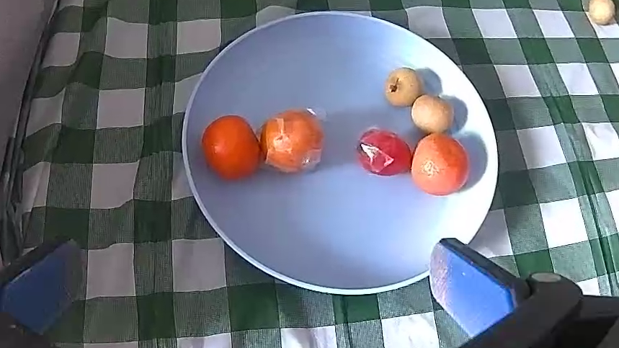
<question>The orange ball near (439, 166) should sit in the middle of the final image. Adding canvas is not allowed, only trimming: which side, left or right?</question>
<answer>left</answer>
<question>The orange ball would end up on which side, left or right, if the picture were turned through 360°?</question>
<answer>right</answer>
